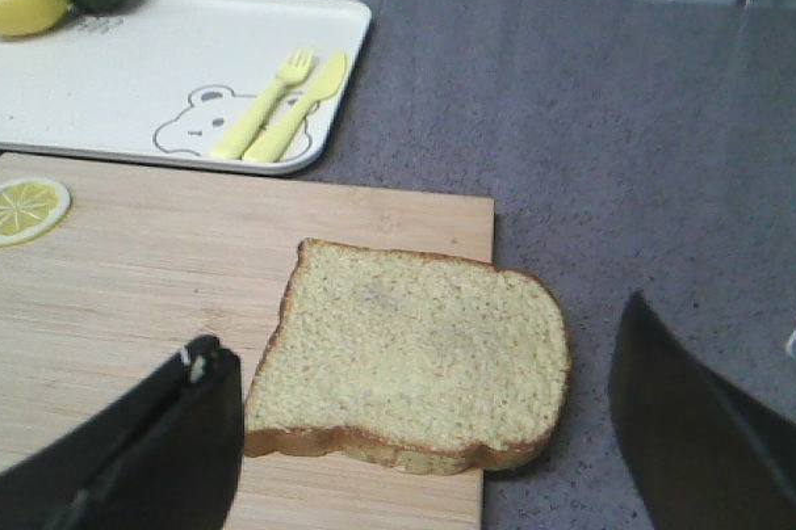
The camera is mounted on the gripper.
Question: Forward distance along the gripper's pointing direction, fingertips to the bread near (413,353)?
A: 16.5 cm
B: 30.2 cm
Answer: A

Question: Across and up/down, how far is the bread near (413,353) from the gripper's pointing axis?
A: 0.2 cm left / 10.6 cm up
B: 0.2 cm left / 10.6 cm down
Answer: B

